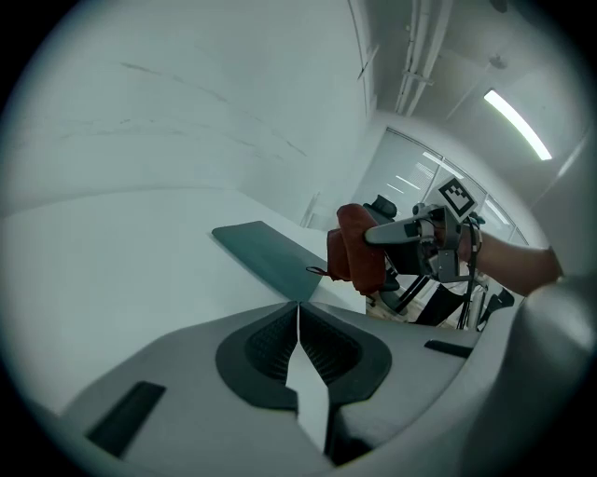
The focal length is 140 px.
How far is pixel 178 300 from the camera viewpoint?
13.7cm

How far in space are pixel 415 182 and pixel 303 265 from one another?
3.29m

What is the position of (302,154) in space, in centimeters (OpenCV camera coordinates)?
(2.1, -60.8, 92.9)

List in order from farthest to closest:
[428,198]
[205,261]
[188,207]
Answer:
[428,198] > [188,207] > [205,261]

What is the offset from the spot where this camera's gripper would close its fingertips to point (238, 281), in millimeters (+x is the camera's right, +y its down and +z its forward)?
(-107, 17, 101)

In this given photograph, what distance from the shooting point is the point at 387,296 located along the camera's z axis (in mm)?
2121

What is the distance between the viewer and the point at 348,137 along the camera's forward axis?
1.54m

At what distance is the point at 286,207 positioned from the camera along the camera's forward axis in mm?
1163

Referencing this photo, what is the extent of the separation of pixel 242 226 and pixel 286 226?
0.599ft

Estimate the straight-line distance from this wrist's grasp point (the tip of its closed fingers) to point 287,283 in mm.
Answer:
138

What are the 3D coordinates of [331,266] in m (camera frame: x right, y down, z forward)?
(0.053, 0.048, 0.227)

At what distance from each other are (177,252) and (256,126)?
587 millimetres

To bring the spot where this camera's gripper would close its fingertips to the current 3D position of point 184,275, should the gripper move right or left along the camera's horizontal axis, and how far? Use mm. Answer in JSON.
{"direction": "left", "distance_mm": 178}

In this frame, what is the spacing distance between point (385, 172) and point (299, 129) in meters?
2.59

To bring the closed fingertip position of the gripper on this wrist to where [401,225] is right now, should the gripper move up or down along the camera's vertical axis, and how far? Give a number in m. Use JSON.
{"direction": "up", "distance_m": 0.072}

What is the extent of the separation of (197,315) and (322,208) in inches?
81.76

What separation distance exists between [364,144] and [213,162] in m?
3.11

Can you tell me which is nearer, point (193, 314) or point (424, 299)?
point (193, 314)

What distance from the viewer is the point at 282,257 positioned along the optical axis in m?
0.30

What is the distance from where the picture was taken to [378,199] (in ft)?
5.57

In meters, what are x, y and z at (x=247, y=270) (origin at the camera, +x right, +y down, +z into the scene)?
(-0.092, 0.058, 0.238)

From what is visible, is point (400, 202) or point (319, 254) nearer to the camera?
point (319, 254)

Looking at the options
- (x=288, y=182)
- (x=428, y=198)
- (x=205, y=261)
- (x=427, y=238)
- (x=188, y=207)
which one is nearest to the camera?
(x=427, y=238)

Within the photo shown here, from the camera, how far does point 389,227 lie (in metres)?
0.19

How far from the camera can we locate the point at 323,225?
2249 mm

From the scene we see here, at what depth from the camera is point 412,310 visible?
7.063 ft

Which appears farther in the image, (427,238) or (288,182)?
(288,182)
